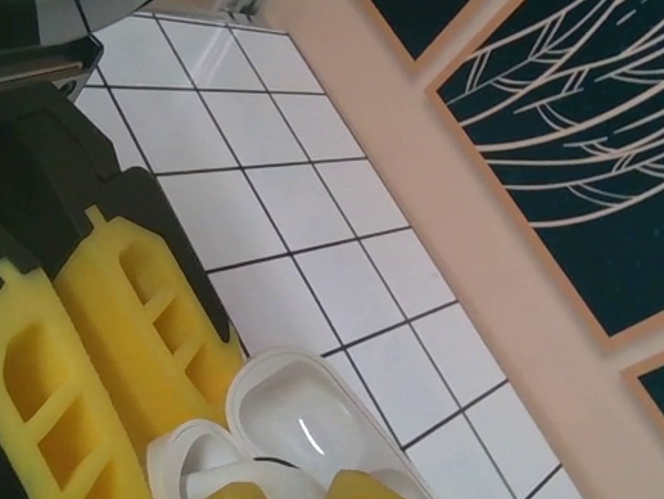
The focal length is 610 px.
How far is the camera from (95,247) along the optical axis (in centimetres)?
9.6

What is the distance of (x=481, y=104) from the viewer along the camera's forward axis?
25.37 inches

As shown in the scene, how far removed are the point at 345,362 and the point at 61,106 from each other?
1.455 feet

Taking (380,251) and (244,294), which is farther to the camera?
(380,251)

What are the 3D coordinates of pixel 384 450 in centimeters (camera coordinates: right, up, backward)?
(1.0, -3.8, -11.2)

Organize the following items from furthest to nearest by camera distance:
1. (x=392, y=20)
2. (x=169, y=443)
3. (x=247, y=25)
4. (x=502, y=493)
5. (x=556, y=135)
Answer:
(x=247, y=25) > (x=392, y=20) > (x=556, y=135) > (x=502, y=493) > (x=169, y=443)

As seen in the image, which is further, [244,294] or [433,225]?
[433,225]

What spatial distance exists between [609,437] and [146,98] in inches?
21.84

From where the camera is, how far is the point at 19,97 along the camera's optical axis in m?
0.095

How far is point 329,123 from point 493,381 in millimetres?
347

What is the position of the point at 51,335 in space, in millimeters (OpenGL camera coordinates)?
(-40, -12, -83)

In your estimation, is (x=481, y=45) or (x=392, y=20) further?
(x=392, y=20)

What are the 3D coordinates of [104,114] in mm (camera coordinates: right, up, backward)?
(-197, 117, -519)

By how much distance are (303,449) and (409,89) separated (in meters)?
0.630

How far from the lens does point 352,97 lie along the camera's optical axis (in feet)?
2.441

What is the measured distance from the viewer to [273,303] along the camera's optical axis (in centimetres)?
51.1

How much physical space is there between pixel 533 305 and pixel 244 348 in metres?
0.323

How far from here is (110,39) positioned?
58.0cm

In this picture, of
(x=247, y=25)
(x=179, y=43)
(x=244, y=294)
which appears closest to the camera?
(x=244, y=294)

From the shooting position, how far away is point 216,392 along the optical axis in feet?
0.378

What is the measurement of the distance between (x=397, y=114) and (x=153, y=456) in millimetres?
651

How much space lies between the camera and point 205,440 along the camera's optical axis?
10.2 centimetres

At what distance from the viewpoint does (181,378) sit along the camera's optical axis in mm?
105
